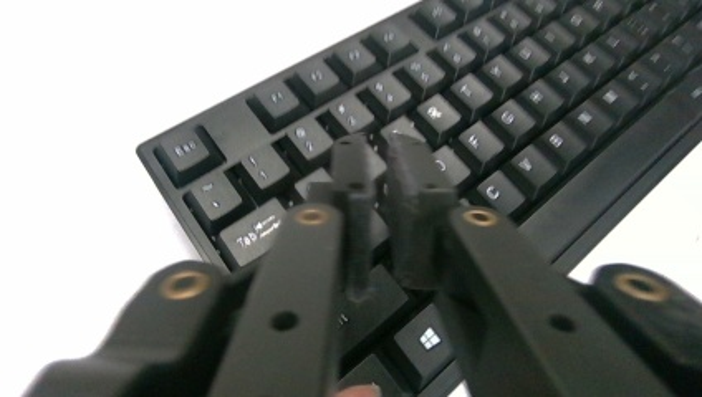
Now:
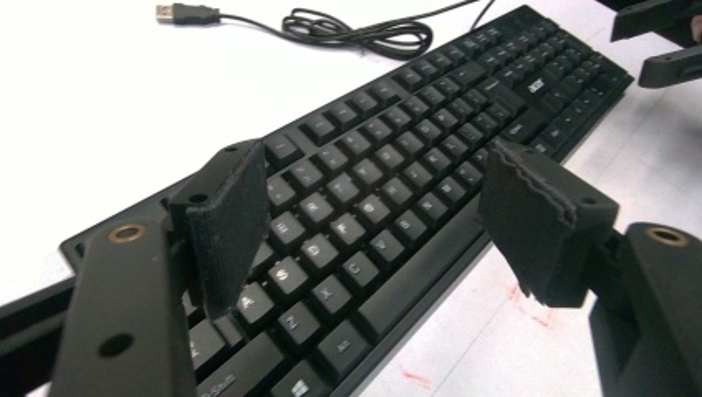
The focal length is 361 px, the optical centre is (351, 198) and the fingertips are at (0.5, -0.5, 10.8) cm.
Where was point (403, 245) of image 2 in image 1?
[554, 167]
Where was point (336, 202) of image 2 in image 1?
[464, 109]
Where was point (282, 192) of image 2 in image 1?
[394, 93]
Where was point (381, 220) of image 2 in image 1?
[524, 135]
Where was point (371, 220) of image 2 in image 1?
[511, 134]
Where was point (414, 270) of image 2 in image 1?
[566, 203]
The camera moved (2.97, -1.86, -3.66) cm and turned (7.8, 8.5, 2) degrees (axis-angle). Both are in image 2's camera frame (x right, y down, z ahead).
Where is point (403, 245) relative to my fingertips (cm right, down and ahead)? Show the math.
Same point in image 1: (554, 167)
Lens distortion: small
With the camera's turn undone = (554, 167) rotated by (-7.8, -8.5, -2) degrees = (488, 211)
Disparity in x = 488 - 403 = 85 px
Pixels from centre = 488 - 351 = 137 px
Depth = (focal length · move right - pixels from centre · move ahead) / disparity = (361 · 2.97 - 137 · (-3.66)) / 85 = (1072.17 - (-501.42)) / 85 = 1573.59 / 85 = 18.5 cm
Right of the camera = (x - centre x) · depth / focal length = (403 - 351) · 18.5 / 361 = 2.7 cm
Down from the camera = (y - centre y) · depth / focal length = (245 - 198) · 18.5 / 361 = 2.4 cm
Offset = (right, down, depth) - fingertips = (2.7, 2.4, 18.5) - (0.5, -0.5, 10.8) = (2.2, 2.9, 7.7) cm
Is that point where the fingertips would close? no
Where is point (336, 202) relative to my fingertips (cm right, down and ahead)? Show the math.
Same point in image 1: (464, 109)
Lens distortion: small
With the camera's turn undone = (464, 109) rotated by (-7.8, -8.5, -2) degrees = (403, 159)
Disparity in x = 403 - 336 = 67 px
Pixels from centre = 403 - 351 = 52 px
Depth = (focal length · move right - pixels from centre · move ahead) / disparity = (361 · 2.97 - 52 · (-3.66)) / 67 = (1072.17 - (-190.32)) / 67 = 1262.49 / 67 = 18.8 cm
Right of the camera = (x - centre x) · depth / focal length = (336 - 351) · 18.8 / 361 = -0.8 cm
Down from the camera = (y - centre y) · depth / focal length = (202 - 198) · 18.8 / 361 = 0.2 cm
Offset = (right, down, depth) - fingertips = (-0.8, 0.2, 18.8) - (0.5, -0.5, 10.8) = (-1.3, 0.7, 8.0) cm
Is that point where the fingertips would close? no
